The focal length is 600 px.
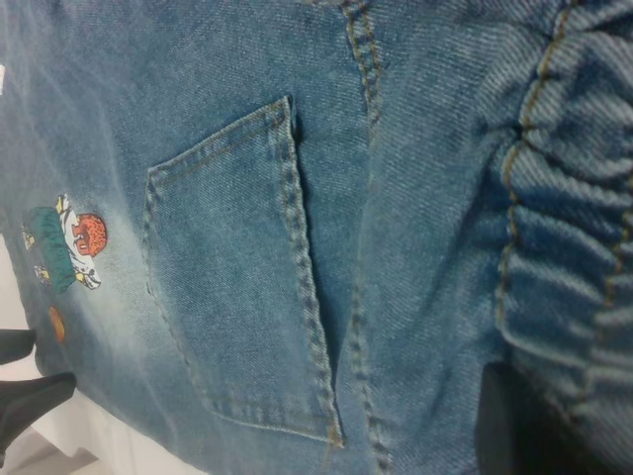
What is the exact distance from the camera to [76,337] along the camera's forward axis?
1.333 ft

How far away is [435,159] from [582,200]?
36mm

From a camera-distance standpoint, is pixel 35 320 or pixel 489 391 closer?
pixel 489 391

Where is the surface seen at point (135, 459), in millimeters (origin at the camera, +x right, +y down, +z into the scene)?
(-111, 137, 383)

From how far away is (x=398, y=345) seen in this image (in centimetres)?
16.7

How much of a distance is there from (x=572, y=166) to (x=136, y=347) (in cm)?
26.1

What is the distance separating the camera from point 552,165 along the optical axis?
0.127 m

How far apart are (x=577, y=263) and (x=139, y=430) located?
0.300m

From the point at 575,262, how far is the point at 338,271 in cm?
7.7

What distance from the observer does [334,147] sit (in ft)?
0.601

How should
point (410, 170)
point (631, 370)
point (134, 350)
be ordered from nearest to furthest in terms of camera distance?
point (631, 370), point (410, 170), point (134, 350)

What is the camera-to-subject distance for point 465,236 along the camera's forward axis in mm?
147

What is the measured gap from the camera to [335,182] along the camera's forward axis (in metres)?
0.185

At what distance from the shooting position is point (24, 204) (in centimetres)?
41.5

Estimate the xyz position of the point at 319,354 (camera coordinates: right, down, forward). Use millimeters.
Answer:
(3, 37, 198)

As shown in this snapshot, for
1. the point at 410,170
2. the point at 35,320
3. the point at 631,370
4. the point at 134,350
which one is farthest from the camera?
the point at 35,320

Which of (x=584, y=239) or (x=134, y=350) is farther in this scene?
(x=134, y=350)

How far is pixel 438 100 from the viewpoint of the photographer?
144mm

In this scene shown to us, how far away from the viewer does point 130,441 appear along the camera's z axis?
0.383 metres

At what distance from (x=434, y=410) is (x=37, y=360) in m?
0.428

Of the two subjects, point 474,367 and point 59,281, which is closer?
point 474,367

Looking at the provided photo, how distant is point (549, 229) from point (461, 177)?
2.4cm

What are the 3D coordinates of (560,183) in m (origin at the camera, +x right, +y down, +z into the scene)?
(0.052, -0.012, 0.127)
